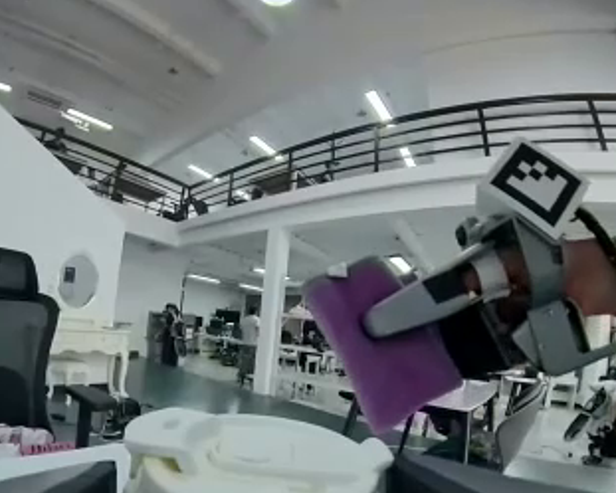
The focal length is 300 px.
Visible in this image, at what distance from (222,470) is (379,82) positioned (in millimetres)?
6416

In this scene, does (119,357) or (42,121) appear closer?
(119,357)

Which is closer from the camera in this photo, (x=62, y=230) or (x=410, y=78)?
(x=62, y=230)

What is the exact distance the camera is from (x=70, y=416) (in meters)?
1.749

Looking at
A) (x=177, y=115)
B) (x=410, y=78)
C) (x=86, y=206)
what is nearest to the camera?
(x=86, y=206)

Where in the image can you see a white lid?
(258, 464)

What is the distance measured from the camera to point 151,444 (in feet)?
0.187

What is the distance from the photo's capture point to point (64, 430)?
59.17 inches

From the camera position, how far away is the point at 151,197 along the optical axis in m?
5.390

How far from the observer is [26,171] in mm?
2258

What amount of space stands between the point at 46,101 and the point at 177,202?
3949 millimetres

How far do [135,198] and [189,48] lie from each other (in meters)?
3.174

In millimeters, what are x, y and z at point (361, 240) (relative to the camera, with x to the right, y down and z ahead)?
(948, -118, 5430)

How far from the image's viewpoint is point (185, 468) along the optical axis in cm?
5.3

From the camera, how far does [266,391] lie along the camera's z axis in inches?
145.84

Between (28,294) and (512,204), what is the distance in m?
1.242

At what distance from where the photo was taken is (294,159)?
15.959 ft

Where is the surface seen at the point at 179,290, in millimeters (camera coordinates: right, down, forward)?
(-2913, 917, 6334)
